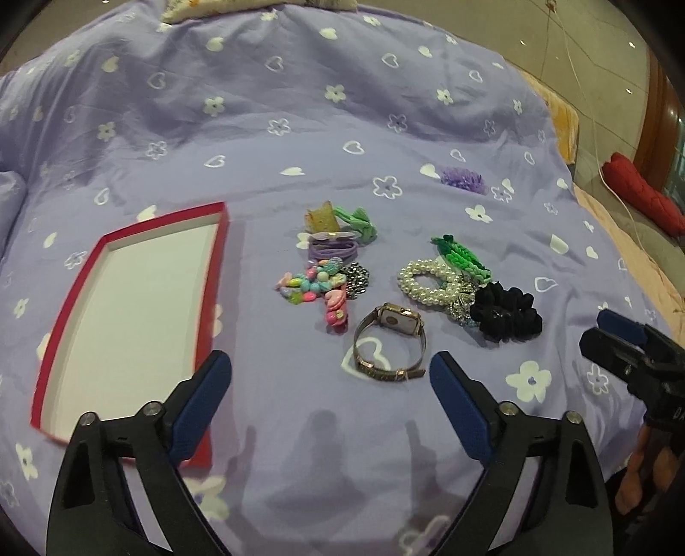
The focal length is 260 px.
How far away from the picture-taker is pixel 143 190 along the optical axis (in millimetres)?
352

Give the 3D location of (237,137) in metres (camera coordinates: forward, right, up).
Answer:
(0.422, -0.175, 0.270)

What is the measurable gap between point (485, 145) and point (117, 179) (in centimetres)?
79.1

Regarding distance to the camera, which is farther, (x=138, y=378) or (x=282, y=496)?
(x=138, y=378)

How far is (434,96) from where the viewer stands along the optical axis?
44.0 centimetres

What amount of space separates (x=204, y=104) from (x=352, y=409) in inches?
21.46

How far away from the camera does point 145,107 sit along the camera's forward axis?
1.091 feet

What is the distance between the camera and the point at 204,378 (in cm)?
8.6

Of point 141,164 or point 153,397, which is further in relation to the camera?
point 141,164

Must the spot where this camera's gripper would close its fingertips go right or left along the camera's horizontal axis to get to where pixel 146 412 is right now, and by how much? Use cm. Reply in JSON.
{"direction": "left", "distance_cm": 5.9}

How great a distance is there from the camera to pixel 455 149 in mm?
492

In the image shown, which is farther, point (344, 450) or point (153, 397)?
point (153, 397)

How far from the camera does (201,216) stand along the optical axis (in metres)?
0.30

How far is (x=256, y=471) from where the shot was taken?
0.12 metres

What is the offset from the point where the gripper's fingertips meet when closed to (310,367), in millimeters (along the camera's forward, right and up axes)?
(57, -15, -28)

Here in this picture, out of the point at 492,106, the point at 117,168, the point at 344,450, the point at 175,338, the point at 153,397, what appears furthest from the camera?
the point at 492,106

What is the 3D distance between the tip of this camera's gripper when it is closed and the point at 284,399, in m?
0.07

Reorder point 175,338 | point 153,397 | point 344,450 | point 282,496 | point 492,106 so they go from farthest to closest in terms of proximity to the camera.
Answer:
point 492,106, point 175,338, point 153,397, point 344,450, point 282,496

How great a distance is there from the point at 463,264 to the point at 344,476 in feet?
0.73

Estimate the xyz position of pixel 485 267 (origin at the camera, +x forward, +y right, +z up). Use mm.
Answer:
(268, 179, 16)

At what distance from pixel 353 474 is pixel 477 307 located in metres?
0.16

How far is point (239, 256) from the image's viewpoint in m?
0.27

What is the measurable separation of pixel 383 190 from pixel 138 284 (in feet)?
1.12

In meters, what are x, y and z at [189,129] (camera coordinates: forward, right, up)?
(0.392, -0.271, 0.291)

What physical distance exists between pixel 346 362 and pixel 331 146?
39.2 cm

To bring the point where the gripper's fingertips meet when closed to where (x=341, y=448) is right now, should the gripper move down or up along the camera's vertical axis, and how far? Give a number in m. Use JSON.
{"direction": "down", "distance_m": 0.066}

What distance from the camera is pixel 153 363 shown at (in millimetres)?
181
